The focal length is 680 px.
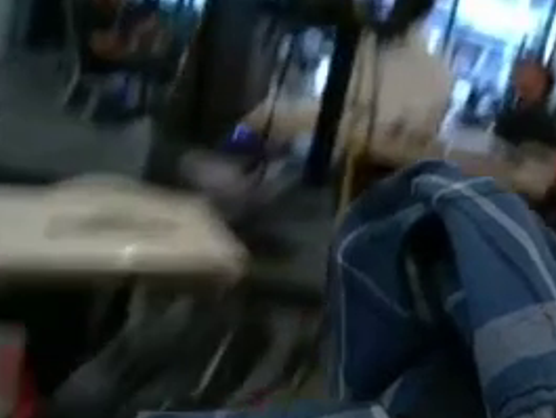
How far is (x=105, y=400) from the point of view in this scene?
600 mm

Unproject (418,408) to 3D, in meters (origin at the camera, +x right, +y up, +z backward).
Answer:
(0.015, -0.022, -0.074)

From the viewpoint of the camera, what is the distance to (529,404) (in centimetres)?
7.5

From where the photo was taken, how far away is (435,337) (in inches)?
4.13

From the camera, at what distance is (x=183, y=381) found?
65.6 cm

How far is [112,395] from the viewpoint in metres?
0.609

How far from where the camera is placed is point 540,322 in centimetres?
8.3

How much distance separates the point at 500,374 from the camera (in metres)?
0.079

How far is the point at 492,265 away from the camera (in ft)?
0.295

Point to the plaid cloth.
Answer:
[460, 311]
